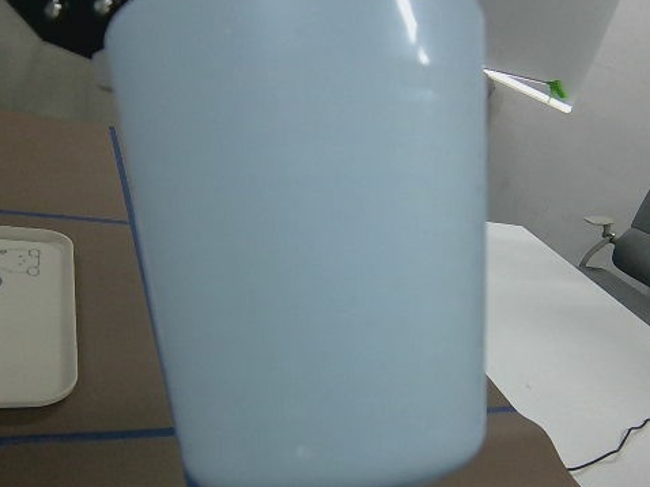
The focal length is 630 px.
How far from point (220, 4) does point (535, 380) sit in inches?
39.11

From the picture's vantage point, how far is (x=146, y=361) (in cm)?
64.4

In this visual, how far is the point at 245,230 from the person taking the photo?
0.464ft

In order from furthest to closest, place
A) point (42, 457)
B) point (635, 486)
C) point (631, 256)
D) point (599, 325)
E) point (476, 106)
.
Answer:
1. point (631, 256)
2. point (599, 325)
3. point (635, 486)
4. point (42, 457)
5. point (476, 106)

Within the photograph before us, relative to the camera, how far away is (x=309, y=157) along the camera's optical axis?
139mm

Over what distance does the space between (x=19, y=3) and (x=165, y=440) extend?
1.390 feet

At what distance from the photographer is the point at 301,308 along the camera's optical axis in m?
0.142

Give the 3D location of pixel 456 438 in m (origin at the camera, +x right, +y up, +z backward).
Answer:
(0.033, -0.049, -0.157)

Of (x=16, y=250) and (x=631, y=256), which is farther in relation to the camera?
(x=631, y=256)

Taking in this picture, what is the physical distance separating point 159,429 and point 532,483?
1.228ft

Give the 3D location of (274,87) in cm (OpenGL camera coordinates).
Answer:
(-1.1, 3.4, -13.7)

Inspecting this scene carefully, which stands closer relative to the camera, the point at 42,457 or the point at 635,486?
the point at 42,457

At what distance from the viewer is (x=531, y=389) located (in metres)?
0.990

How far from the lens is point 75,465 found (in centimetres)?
50.9

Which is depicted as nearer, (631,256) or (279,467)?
(279,467)

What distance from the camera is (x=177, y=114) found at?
0.144 meters

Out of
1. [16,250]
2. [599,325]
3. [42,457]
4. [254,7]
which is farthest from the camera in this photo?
[599,325]

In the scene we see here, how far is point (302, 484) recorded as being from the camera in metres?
0.146

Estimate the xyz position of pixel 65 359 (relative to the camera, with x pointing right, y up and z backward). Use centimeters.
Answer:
(-24.8, -11.1, -61.1)

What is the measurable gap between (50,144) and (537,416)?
885 mm

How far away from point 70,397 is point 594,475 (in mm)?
679

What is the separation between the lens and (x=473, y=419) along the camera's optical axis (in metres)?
0.165

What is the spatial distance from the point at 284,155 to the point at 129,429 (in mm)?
484
